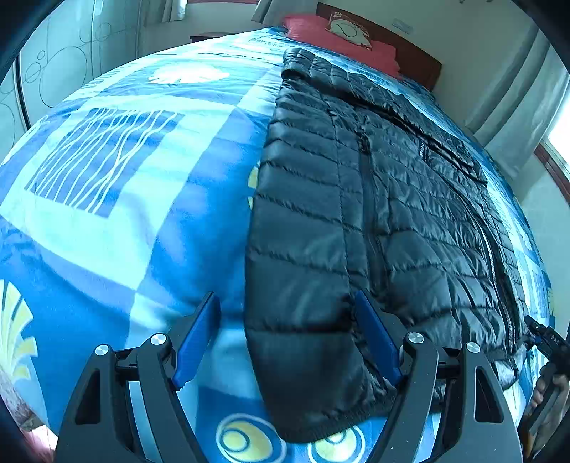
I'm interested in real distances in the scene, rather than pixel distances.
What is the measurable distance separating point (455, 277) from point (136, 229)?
0.755 ft

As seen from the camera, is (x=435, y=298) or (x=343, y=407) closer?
(x=343, y=407)

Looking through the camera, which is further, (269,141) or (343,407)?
(269,141)

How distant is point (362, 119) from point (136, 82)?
1.195 feet

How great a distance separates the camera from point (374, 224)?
160mm

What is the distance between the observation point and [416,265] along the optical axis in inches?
5.16

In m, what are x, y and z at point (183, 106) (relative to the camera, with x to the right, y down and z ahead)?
(-0.124, -0.157, 0.204)

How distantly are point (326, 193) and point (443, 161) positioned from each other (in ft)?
1.119

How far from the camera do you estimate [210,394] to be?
82 mm

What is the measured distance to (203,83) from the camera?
0.249 metres

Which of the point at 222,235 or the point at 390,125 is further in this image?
the point at 390,125

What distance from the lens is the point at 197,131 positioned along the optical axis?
185mm

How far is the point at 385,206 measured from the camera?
0.172 metres

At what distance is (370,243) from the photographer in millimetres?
147

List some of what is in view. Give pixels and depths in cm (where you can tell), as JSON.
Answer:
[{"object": "red pillow", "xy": [341, 42]}, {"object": "black quilted puffer jacket", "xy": [374, 220], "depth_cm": 16.2}]

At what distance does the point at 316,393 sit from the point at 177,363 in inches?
2.50

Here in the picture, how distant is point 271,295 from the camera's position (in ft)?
0.337

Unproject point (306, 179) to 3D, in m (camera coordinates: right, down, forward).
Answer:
(0.015, -0.043, 0.157)
